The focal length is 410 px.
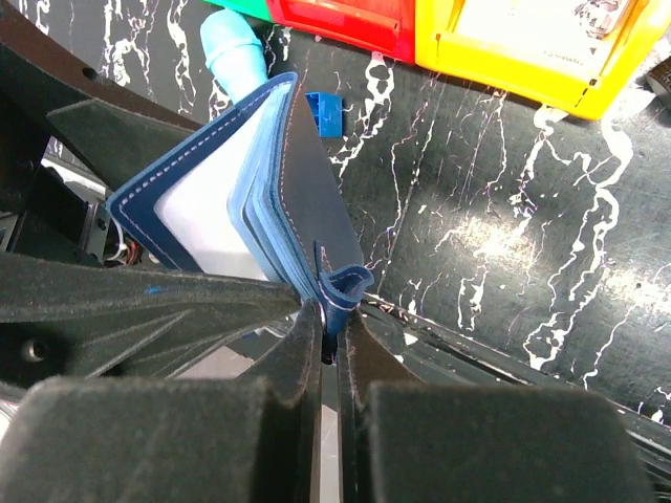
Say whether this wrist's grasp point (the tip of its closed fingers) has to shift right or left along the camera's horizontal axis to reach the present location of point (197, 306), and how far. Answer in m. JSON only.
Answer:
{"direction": "left", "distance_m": 0.041}

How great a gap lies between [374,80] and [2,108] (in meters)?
0.250

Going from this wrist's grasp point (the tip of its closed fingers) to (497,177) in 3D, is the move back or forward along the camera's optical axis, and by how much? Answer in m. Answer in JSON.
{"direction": "forward", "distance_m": 0.151}

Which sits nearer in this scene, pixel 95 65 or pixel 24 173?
pixel 24 173

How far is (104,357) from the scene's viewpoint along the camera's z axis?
0.129 metres

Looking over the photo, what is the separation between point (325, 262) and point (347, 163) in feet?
0.744

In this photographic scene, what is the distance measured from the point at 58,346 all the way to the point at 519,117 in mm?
293

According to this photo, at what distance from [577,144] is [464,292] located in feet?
0.438

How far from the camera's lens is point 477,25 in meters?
0.269

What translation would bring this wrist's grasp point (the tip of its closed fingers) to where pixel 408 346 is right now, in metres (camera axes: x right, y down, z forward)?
(0.067, 0.062, 0.222)

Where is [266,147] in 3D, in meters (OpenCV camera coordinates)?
(-0.022, -0.034, 0.129)

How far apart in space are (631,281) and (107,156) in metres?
0.320

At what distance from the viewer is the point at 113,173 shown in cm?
17.1

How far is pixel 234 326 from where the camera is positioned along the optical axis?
0.144 m

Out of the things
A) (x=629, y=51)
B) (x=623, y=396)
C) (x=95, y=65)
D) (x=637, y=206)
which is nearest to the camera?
(x=629, y=51)

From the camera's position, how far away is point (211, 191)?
0.143 meters

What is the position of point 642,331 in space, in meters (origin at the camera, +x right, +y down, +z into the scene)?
(0.212, 0.053, 0.282)

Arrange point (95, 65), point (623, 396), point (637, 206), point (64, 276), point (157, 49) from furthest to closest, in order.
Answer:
point (95, 65)
point (157, 49)
point (623, 396)
point (637, 206)
point (64, 276)

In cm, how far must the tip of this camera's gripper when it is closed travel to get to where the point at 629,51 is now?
19.4

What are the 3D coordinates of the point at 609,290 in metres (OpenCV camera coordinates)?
(0.192, 0.025, 0.285)

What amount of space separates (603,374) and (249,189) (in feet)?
1.005

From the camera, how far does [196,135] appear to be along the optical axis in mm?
147

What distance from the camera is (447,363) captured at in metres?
0.359

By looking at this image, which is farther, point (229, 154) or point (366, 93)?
point (366, 93)

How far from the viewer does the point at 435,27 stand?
246mm

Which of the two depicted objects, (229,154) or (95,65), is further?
(95,65)

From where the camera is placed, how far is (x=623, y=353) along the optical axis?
0.291 meters
